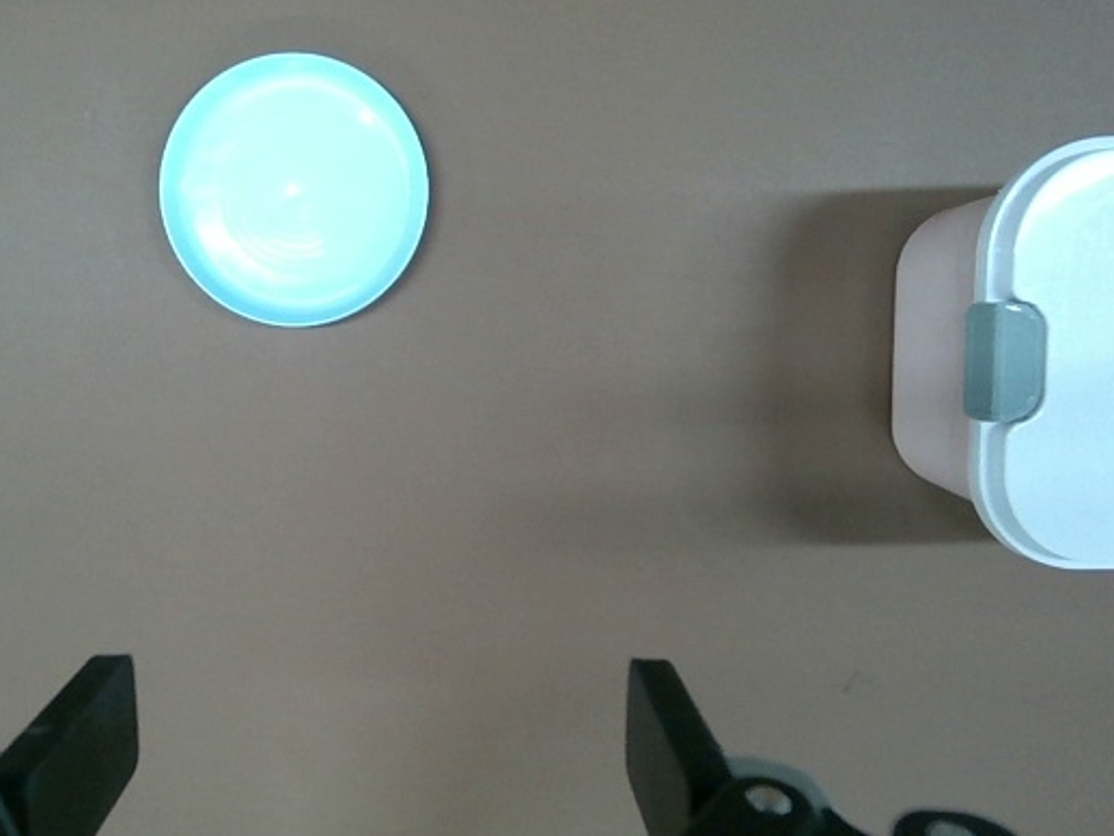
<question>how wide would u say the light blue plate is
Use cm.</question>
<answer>18.5</answer>
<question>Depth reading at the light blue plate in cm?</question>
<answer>58.6</answer>
